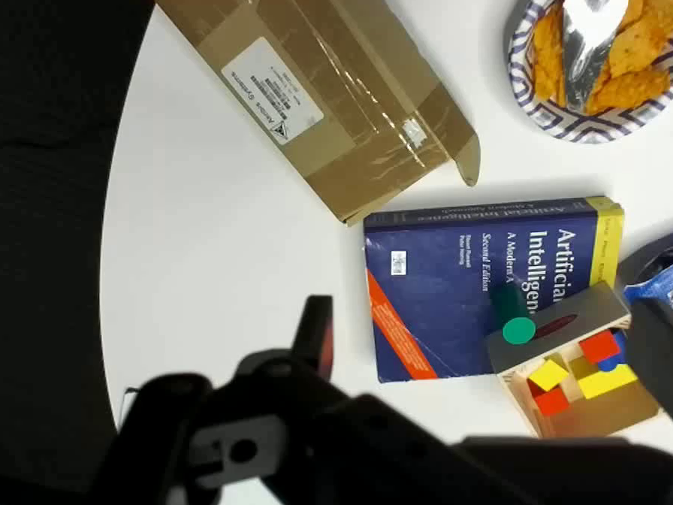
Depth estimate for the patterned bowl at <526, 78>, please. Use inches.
Its depth is about 18.1 inches.
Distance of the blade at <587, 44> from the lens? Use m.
About 0.448 metres.
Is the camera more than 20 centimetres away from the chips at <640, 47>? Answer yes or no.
Yes.
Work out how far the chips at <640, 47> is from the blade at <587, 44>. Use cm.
approx 4.3 centimetres
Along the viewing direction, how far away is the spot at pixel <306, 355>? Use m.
The spot at pixel <306, 355> sits about 0.126 metres away.
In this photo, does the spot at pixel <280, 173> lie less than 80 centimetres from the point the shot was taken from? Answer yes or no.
Yes.
